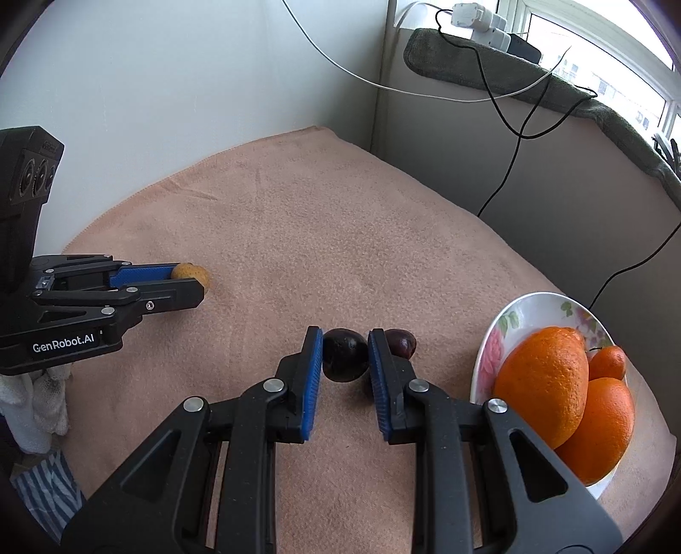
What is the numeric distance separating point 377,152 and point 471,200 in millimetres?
220

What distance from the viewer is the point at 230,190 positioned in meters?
0.259

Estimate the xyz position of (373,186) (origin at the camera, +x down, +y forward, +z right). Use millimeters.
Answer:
(-90, 274, 34)

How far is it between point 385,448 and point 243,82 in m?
0.385

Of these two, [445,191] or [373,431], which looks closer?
[373,431]

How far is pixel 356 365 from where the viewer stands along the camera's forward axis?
0.121 meters

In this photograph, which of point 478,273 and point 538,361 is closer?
point 538,361

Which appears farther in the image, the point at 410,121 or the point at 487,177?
the point at 410,121

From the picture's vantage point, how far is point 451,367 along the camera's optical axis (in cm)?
15.4

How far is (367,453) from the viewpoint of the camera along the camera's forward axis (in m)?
0.121

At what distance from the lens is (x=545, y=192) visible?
271mm

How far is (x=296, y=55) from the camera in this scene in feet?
0.863

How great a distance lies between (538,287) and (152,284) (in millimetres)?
307

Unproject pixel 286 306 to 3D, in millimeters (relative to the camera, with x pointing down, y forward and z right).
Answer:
(25, 179, -39)

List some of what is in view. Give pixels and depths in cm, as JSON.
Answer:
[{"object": "towel", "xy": [297, 235], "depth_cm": 22.2}, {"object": "brown fruit", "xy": [191, 271], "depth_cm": 15.2}, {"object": "floral bowl", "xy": [531, 307], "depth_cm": 15.5}, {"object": "dark purple plum", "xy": [344, 354], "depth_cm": 12.0}]

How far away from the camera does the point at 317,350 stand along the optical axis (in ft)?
0.334

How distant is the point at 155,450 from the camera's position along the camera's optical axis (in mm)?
43

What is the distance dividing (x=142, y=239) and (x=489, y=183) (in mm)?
455
